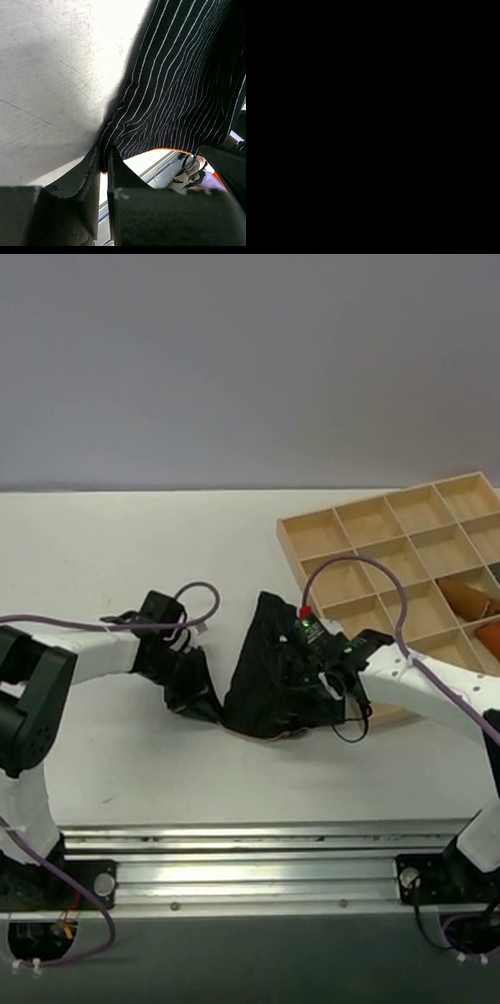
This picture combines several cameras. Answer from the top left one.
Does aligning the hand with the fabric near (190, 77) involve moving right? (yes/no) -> Yes.
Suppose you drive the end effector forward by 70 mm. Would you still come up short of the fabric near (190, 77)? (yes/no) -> No.
